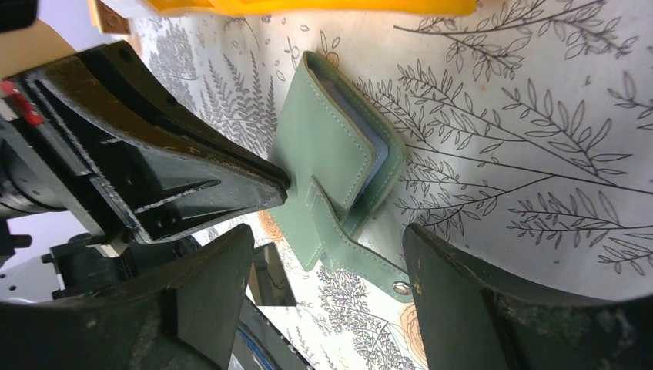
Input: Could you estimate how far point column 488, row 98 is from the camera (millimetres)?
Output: ~115 millimeters
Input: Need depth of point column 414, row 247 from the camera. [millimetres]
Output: ~128 millimeters
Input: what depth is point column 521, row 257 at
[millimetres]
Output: ~119 millimeters
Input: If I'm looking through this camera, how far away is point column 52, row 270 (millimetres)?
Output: ~381 millimeters
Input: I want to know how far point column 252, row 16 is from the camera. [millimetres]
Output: ~211 millimeters
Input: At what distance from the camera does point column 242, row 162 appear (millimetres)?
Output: ~185 millimeters
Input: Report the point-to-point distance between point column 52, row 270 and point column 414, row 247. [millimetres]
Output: ~440 millimeters
